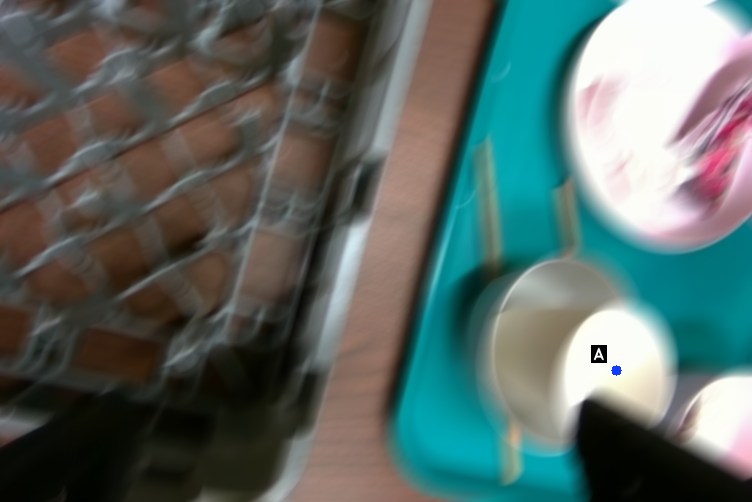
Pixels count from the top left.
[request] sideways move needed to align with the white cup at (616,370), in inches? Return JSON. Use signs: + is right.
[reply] {"right_in": 5.3}
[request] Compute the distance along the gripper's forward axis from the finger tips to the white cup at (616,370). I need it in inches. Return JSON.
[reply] {"estimate_in": 4.4}
